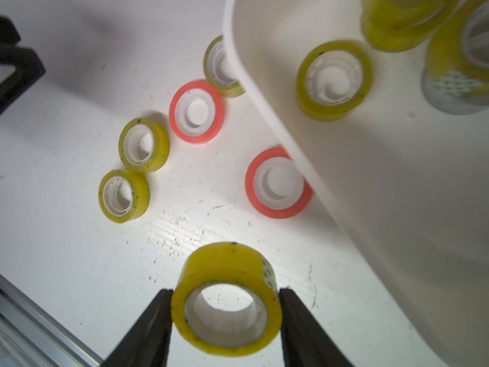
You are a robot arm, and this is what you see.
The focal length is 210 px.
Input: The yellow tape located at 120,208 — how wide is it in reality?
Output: approx. 0.05 m
